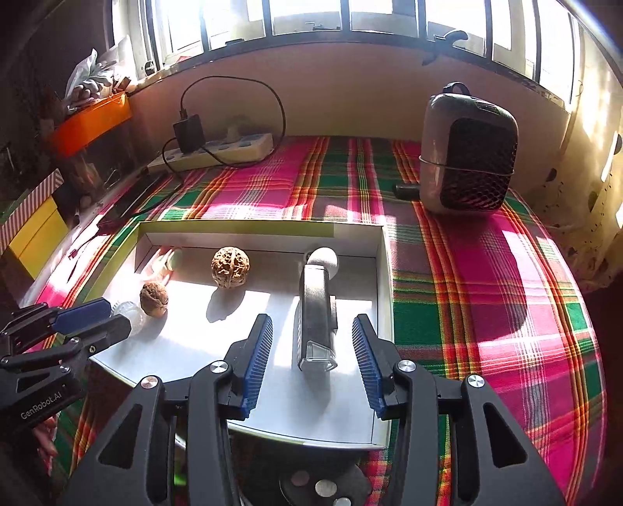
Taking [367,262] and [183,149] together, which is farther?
[183,149]

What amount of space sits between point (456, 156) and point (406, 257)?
110 millimetres

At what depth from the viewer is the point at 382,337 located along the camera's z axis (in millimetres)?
140

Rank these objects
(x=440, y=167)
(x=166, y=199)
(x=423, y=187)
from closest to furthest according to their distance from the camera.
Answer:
(x=440, y=167)
(x=423, y=187)
(x=166, y=199)

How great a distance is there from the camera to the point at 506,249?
197 millimetres

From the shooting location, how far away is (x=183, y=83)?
1.168 feet

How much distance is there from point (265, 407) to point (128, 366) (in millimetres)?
119

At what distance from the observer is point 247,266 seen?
17.9 centimetres

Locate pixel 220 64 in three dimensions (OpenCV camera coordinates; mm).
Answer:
(-178, -390, 329)

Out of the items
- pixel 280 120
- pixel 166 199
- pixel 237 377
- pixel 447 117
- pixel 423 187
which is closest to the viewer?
pixel 237 377

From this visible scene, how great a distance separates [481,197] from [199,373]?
10.88 inches

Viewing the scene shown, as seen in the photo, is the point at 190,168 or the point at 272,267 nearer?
the point at 272,267

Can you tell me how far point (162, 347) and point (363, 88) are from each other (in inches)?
18.70

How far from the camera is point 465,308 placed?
157 mm

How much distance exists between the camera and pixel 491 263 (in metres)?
0.185

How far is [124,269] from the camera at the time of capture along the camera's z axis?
190 mm

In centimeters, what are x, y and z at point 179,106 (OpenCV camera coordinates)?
(-29.3, -34.9, 39.7)

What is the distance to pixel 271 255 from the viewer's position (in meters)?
0.206

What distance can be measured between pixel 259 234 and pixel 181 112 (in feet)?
1.159

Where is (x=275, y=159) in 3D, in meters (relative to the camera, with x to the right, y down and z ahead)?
(-0.054, -0.163, 0.358)

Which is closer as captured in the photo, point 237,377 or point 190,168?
point 237,377

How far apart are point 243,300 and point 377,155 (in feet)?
1.031

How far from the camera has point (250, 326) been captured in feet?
0.532
